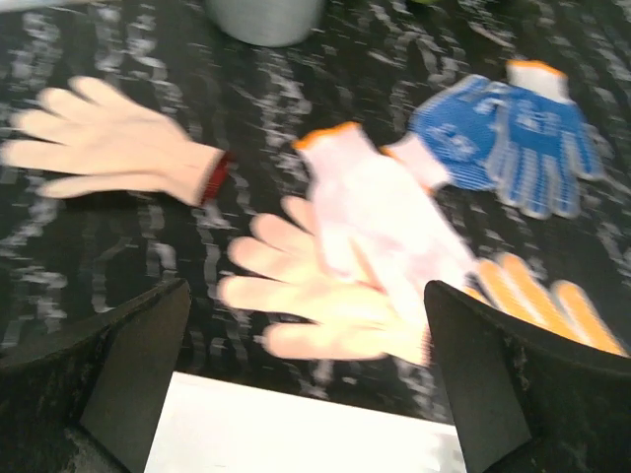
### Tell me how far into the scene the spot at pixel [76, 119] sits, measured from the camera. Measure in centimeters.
~39.7 cm

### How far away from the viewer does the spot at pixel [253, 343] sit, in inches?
~14.0 in

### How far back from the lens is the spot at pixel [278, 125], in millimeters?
~437 mm

